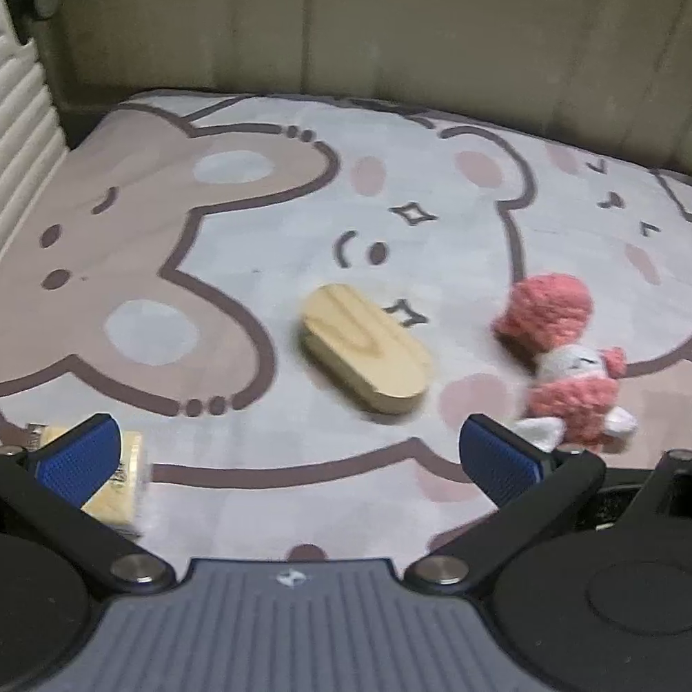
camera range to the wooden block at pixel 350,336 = 30.1 centimeters
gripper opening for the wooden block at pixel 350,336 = 4.9 centimeters
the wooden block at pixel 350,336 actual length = 9.1 centimeters
